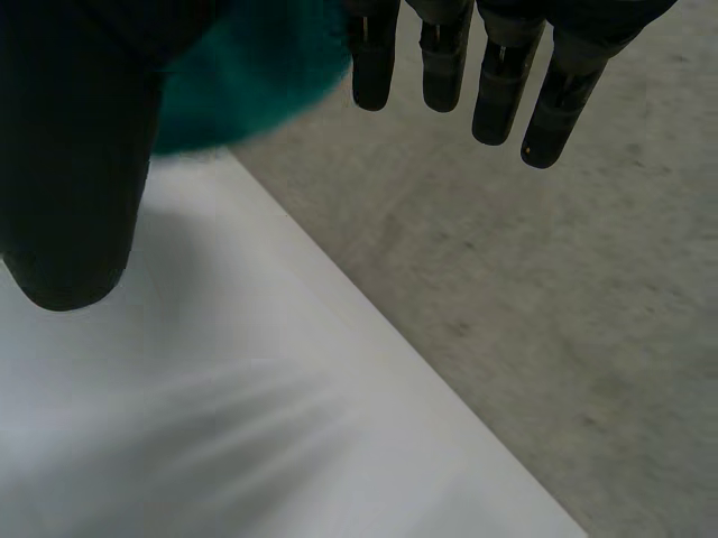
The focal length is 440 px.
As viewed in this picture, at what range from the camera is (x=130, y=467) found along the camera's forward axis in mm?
202

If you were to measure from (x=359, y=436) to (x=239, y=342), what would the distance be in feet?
0.41

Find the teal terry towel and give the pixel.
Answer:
(259,67)

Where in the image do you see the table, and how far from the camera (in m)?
(169, 405), 0.247 m

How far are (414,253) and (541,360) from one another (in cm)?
23.2

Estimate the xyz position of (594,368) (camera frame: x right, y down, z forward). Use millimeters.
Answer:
(312, 135, 574)

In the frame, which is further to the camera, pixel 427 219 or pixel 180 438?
pixel 427 219

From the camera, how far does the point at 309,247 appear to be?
684mm

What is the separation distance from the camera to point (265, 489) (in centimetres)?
24.8

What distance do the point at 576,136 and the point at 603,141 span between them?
34 mm

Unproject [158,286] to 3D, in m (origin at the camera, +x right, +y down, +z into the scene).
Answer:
(-0.144, 0.015, 0.323)

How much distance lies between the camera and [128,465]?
0.666ft

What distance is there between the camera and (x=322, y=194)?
2.429 feet

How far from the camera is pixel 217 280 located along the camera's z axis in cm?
39.1

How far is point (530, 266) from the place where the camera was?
2.002 feet

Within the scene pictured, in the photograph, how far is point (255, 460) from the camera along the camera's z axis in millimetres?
260

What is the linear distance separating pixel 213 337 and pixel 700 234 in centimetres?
57.5

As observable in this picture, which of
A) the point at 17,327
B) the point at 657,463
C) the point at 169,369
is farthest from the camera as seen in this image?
the point at 657,463

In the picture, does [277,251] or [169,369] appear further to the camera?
[277,251]
